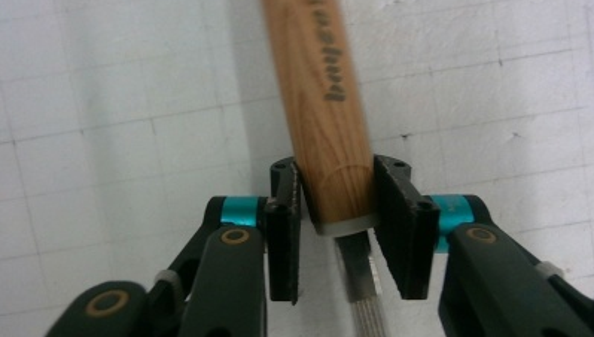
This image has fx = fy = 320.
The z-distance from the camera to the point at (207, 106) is 10.9 centimeters.
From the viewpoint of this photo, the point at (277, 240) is 6.8 centimeters away.
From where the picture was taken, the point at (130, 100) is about 11.0 centimeters away.
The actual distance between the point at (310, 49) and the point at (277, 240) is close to 4.6 centimeters.
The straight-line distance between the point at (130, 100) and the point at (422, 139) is 9.9 centimeters.
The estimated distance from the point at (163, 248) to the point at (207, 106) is 5.1 centimeters.
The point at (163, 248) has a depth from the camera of 11.2 centimeters.
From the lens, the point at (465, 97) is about 10.7 centimeters away.
